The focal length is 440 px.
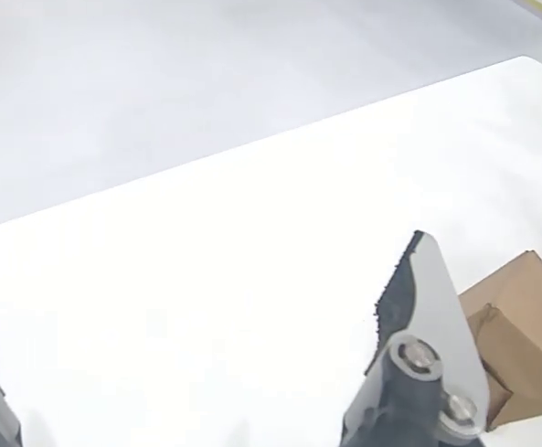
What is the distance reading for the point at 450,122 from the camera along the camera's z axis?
58.1cm

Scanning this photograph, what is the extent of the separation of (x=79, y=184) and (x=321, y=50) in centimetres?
116.9

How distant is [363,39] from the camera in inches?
76.97

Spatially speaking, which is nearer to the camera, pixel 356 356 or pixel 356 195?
pixel 356 356

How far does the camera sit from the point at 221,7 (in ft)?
5.834

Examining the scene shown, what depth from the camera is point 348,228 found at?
0.419m

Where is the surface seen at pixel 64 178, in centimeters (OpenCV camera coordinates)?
(-51.6, -11.3, 103.1)

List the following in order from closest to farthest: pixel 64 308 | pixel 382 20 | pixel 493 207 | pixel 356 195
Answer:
pixel 64 308, pixel 356 195, pixel 493 207, pixel 382 20

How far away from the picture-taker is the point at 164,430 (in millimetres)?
254

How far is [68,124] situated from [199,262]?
3.276ft

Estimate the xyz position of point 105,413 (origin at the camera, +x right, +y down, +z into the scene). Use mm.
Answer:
(-95, 112, 244)

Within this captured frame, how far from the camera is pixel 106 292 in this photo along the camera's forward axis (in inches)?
11.37

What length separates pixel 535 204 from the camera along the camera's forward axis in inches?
21.16

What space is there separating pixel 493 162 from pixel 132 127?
3.075 feet

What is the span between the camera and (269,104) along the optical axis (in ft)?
4.846

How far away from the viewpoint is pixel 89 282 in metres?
0.287

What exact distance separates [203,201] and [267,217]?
0.058 m

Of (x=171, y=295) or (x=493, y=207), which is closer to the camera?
(x=171, y=295)

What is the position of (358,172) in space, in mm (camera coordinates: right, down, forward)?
(88, -52, 471)

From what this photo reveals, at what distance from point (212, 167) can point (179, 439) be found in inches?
9.15

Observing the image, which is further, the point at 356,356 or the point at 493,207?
the point at 493,207

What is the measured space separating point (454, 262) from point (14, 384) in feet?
1.252

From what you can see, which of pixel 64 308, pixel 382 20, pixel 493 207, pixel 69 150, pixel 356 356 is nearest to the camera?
pixel 64 308
